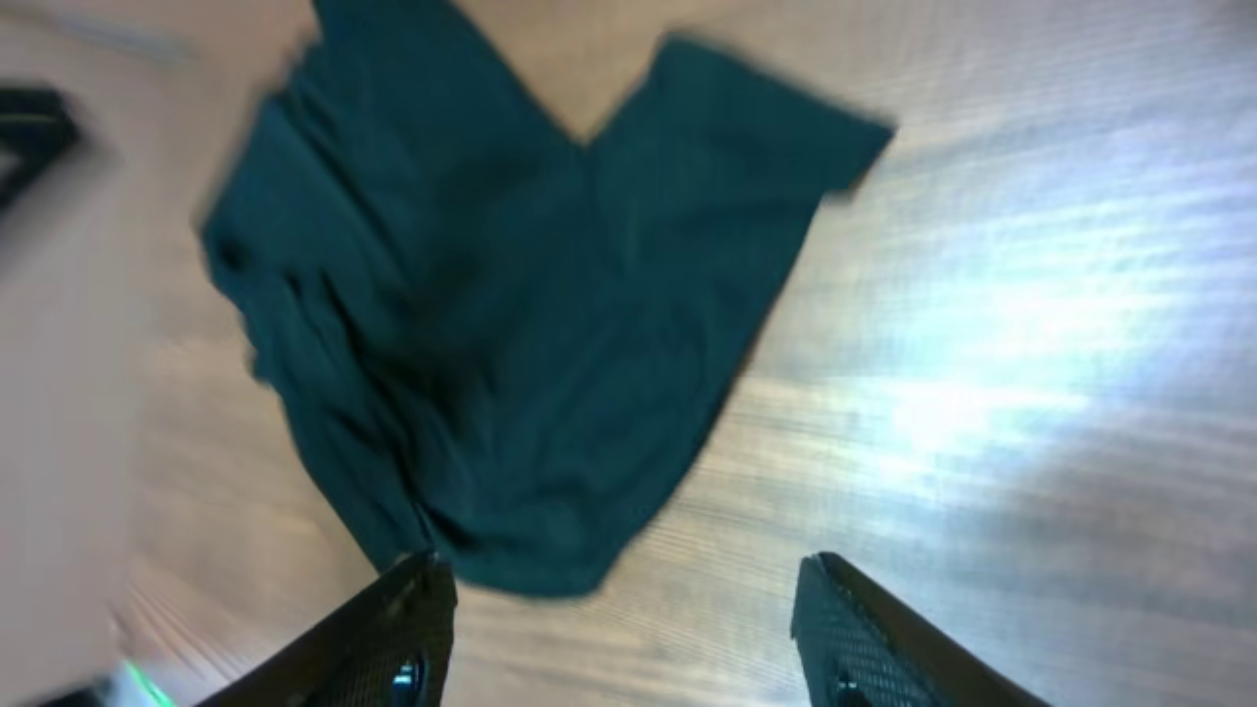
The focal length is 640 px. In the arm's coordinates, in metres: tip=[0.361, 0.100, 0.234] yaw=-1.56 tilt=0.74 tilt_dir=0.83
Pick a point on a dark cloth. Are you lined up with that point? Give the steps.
Dark cloth: at (499, 283)
Spot straight below the gripper: (914, 450)
Gap right in the picture ≈ -0.269 m
Gap up in the picture ≈ 0.100 m
Picture right, in the arm's axes = (cos(yaw), sin(yaw)) = (cos(-1.56), sin(-1.56)) = (0.011, -1.000)
Picture up, in the arm's axes = (-sin(yaw), cos(yaw)) = (1.000, 0.011)
Move = gap right · picture right + gap up · picture up = -0.269 · (0.011, -1.000) + 0.100 · (1.000, 0.011) = (0.097, 0.270) m
Target = tip + move = (0.361, 0.100) + (0.097, 0.270) = (0.458, 0.370) m
Distance to move = √(0.097² + 0.270²) = 0.287 m
Lined up (within 0.02 m)? 0.287 ≥ 0.02, so no
